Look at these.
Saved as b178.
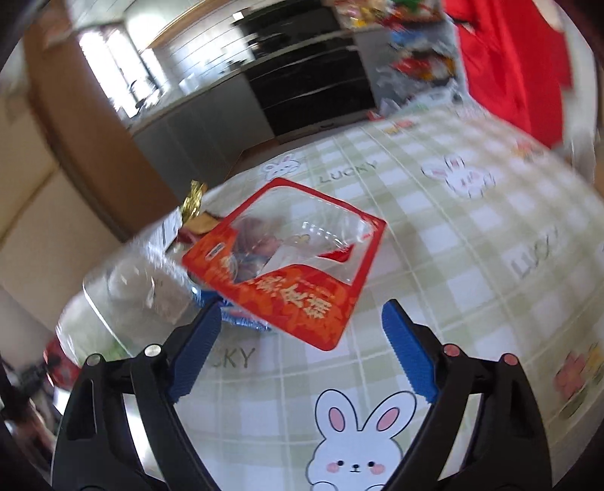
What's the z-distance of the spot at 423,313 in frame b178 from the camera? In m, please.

0.163

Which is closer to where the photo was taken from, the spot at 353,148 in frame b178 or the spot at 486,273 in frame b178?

spot at 486,273 in frame b178

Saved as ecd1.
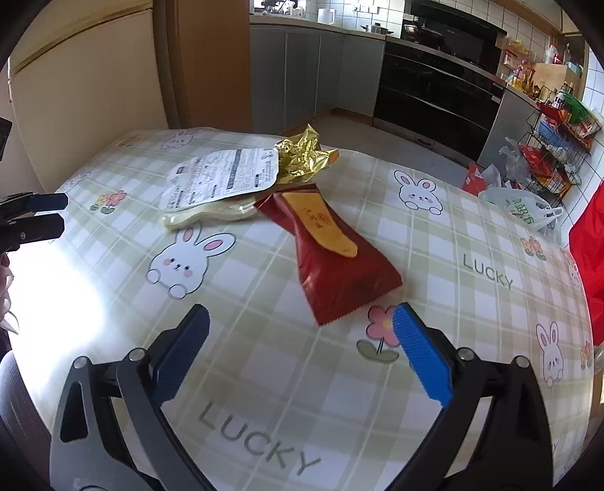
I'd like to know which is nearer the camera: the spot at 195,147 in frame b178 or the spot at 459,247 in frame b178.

spot at 459,247 in frame b178

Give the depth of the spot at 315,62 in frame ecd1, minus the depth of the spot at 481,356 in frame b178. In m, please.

1.040

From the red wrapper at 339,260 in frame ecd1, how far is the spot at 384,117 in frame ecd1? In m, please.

1.830

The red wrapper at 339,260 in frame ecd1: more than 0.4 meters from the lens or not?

No.

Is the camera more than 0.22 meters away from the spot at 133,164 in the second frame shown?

Yes.

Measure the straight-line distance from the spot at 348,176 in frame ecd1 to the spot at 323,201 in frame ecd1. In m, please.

0.114

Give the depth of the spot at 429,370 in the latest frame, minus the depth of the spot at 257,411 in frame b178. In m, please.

-0.084

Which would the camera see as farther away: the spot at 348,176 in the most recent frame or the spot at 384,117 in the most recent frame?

spot at 384,117 in the most recent frame

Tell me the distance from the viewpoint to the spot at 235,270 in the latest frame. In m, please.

0.212

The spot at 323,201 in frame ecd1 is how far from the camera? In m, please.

0.233

